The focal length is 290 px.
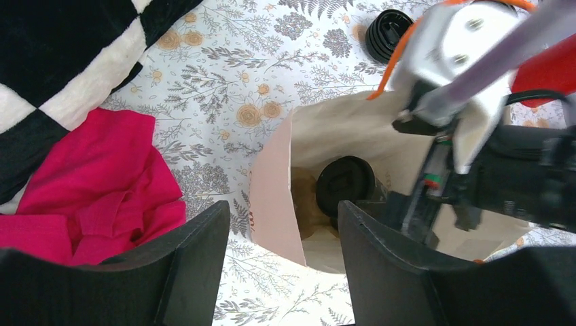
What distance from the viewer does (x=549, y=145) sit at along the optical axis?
0.506ft

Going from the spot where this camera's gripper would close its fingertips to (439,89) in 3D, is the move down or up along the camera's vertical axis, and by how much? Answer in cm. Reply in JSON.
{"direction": "up", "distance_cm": 5.0}

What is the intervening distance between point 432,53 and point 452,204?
9.5 centimetres

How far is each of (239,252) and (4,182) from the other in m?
0.296

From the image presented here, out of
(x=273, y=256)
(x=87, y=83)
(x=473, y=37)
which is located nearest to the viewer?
(x=473, y=37)

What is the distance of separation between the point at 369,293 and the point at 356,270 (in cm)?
1.8

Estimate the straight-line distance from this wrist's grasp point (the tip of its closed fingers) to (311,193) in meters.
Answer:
0.283

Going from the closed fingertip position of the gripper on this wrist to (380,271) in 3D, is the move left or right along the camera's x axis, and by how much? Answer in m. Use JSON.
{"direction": "right", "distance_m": 0.028}

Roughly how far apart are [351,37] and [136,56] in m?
0.385

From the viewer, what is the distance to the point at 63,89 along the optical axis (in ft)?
1.008

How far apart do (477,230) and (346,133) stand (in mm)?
159

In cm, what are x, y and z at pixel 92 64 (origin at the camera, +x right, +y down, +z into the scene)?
(-21.8, -11.2, 32.1)

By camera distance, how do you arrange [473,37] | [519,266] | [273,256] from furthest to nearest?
[273,256] → [473,37] → [519,266]

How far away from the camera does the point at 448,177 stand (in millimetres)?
164

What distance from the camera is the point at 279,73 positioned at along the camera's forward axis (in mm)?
513

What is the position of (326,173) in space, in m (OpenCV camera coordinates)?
(0.051, 0.010, 0.406)

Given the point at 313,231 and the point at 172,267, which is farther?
the point at 313,231

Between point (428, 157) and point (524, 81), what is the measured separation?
64.3 cm

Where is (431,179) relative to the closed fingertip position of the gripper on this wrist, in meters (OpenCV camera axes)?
(0.082, -0.011, 0.014)

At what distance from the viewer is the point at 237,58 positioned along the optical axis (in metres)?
0.499

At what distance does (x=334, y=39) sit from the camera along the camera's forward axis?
0.556m

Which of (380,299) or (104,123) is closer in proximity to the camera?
(380,299)

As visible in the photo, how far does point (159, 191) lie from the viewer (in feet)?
1.347

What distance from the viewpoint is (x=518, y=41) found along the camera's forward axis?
0.083m

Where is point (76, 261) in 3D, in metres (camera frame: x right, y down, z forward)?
(-0.245, 0.109, 0.332)

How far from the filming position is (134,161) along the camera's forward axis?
0.414m

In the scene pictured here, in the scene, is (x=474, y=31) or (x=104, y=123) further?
(x=104, y=123)
